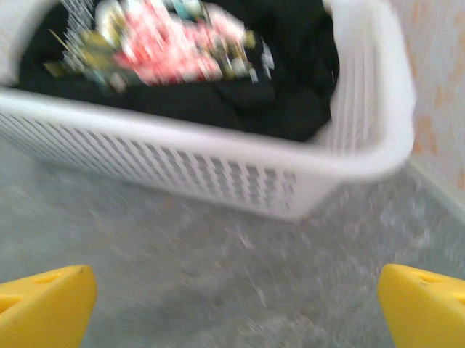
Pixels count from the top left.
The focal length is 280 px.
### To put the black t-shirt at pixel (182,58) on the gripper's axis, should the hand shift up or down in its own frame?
up

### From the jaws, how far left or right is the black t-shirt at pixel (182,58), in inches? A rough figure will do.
left: 2 in

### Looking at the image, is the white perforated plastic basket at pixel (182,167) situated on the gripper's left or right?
left

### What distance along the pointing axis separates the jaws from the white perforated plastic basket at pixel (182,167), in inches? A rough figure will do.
4 in

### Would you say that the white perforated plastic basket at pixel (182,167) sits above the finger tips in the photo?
yes

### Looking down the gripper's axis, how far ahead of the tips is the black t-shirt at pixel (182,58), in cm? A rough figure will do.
23 cm

